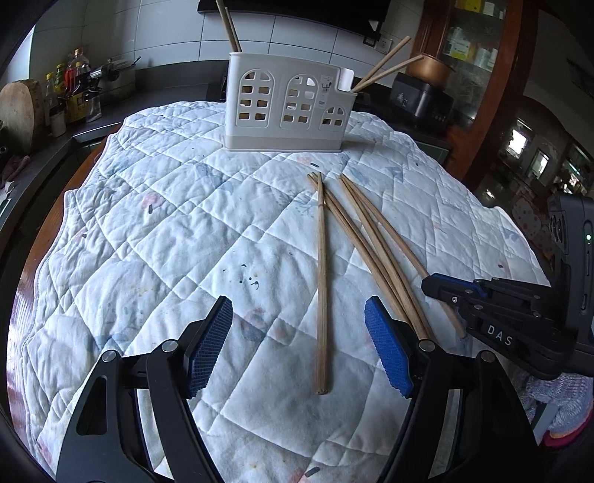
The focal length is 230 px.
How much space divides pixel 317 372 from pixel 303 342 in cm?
2.3

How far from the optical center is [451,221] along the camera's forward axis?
0.946 feet

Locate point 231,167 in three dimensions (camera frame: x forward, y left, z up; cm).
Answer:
(26.7, 8.5, 9.1)

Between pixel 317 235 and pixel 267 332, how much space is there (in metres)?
0.100

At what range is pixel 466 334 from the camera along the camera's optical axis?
155 millimetres

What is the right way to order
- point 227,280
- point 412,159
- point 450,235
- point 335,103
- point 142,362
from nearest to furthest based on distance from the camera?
point 142,362
point 227,280
point 450,235
point 335,103
point 412,159

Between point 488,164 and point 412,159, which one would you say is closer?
point 412,159

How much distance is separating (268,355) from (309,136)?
0.297 m

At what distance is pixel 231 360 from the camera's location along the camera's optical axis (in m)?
0.121

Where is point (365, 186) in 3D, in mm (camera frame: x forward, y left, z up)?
(297, -89, 73)

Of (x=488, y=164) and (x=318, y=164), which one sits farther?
(x=488, y=164)

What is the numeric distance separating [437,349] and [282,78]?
1.013 feet

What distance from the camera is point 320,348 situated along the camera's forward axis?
134mm

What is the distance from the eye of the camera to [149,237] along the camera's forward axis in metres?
0.171

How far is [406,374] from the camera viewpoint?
65 millimetres

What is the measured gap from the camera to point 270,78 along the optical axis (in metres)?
0.234

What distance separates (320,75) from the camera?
247 millimetres

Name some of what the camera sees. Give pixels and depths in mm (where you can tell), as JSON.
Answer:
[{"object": "round chopping block", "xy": [18, 111]}, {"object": "dark counter", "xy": [92, 128]}, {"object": "quilted cloth", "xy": [178, 207], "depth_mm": 203}, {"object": "single chopstick", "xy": [322, 282], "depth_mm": 169}, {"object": "dark cooker", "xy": [423, 99], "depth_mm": 763}, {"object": "white holder", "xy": [287, 108], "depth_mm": 275}]
